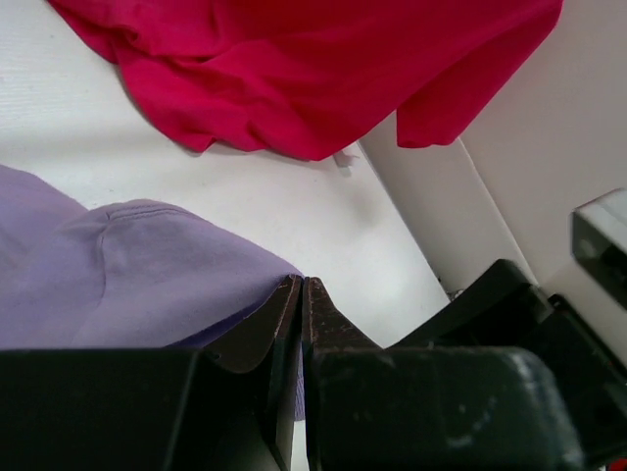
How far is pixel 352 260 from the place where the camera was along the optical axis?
1.837ft

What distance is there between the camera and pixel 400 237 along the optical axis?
684mm

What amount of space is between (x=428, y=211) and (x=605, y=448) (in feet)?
2.042

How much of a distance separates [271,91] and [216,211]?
216 millimetres

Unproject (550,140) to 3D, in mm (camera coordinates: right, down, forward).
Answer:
(372, -159, 604)

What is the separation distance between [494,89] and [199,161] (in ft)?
1.199

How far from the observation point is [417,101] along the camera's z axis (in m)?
0.517

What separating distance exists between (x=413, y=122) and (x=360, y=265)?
216 millimetres

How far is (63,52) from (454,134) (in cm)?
45.0

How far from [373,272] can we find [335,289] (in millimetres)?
100

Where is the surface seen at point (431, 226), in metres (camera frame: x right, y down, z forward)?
(0.226, -0.029, 0.751)

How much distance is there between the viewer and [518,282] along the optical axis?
0.198m

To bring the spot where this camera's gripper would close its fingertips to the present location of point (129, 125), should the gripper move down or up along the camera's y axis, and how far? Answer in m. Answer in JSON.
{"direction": "up", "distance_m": 0.135}

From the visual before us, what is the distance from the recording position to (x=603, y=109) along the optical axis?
554 millimetres

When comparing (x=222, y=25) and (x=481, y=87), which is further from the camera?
(x=222, y=25)

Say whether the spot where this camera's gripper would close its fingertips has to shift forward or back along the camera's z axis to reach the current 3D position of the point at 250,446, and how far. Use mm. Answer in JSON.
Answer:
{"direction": "back", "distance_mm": 93}

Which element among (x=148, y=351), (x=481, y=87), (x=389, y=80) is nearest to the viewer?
(x=148, y=351)

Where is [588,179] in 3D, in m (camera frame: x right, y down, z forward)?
(0.424, -0.097, 0.591)

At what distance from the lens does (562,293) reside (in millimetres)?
200

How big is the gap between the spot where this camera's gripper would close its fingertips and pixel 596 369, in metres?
0.136

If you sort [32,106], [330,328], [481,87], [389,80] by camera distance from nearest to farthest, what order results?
1. [330,328]
2. [32,106]
3. [481,87]
4. [389,80]

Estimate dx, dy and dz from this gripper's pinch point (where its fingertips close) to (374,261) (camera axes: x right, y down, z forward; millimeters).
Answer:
(97, 16, 450)

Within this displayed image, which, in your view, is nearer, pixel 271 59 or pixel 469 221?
pixel 271 59

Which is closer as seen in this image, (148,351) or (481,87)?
(148,351)

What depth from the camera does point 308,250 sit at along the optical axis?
0.501 m

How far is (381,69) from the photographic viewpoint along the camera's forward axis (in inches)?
20.18

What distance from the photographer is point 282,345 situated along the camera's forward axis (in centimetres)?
8.2
